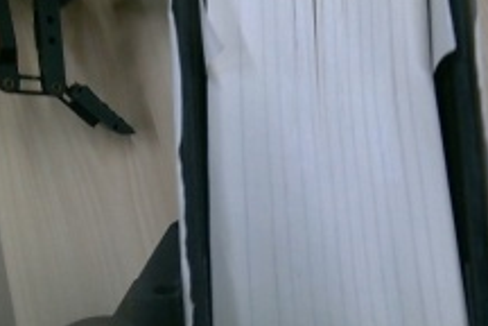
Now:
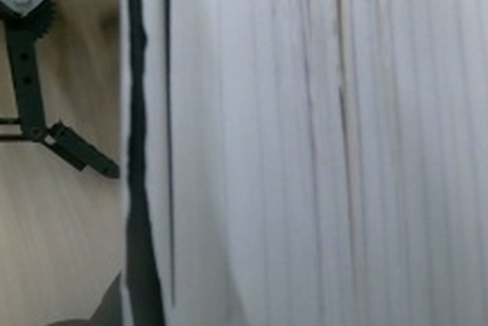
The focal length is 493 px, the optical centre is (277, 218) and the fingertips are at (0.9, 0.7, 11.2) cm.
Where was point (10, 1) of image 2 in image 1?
out of view
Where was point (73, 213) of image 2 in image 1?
[85, 170]
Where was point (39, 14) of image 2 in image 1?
out of view
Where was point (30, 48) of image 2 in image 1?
[56, 13]
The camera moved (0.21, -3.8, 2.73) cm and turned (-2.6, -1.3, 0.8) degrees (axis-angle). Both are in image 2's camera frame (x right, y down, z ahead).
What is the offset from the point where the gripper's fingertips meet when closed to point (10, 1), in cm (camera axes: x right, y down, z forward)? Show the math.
Match in image 1: out of view, so can't triangulate
Depth by eye ~ 16.6 cm
Right of the camera = (x - centre x) * depth / focal length = (10 - 277) * 16.6 / 493 = -9.0 cm
Down from the camera = (y - centre y) * depth / focal length = (1 - 218) * 16.6 / 493 = -7.3 cm
From the fingertips = (right, down, depth) - fingertips = (-9.0, -7.3, 16.6) - (0.9, 0.7, 11.2) = (-9.9, -8.0, 5.4) cm
Between the fingers? no
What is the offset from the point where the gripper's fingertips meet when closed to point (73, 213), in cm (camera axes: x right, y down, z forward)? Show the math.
Match in image 1: (85, 170)
Lens distortion: small
With the camera's turn undone = (85, 170) rotated by (2.6, 1.3, -0.8) degrees = (96, 150)
Parallax in y = 150 - 213 = -63 px
Pixels from centre = 150 - 218 = -68 px
Depth = (focal length * move down - pixels from centre * move ahead) / parallax = (493 * (-3.8) - (-68) * 2.73) / (-63) = (-1873.4 - (-185.64)) / (-63) = -1687.76 / (-63) = 26.8 cm
Right of the camera = (x - centre x) * depth / focal length = (73 - 277) * 26.8 / 493 = -11.1 cm
Down from the camera = (y - centre y) * depth / focal length = (213 - 218) * 26.8 / 493 = -0.3 cm
From the fingertips = (right, down, depth) - fingertips = (-11.1, -0.3, 26.8) - (0.9, 0.7, 11.2) = (-12.0, -1.0, 15.6) cm
Between the fingers? no
